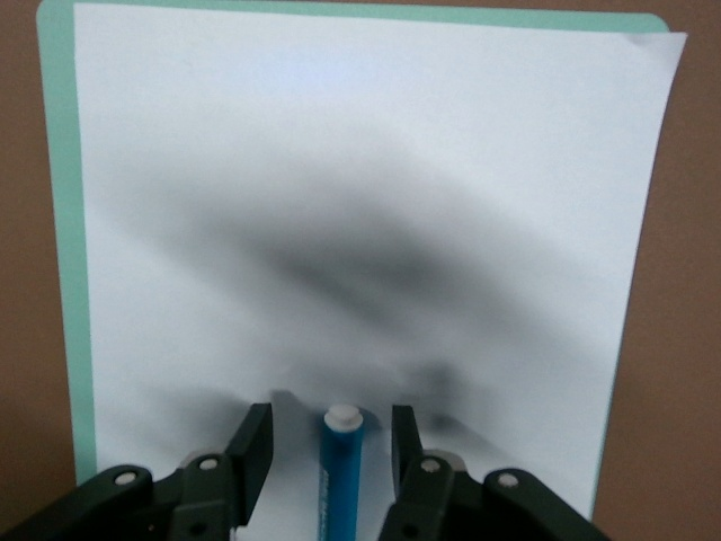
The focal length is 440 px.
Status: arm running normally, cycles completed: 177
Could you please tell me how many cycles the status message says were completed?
The status message says 177 cycles were completed.

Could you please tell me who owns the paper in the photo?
Can't tell from the photo

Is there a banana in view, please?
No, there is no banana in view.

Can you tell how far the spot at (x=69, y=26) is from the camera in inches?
6.1 in

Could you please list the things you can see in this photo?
Blue marker, white paper, green sheet, brown surface, black gripper fingers

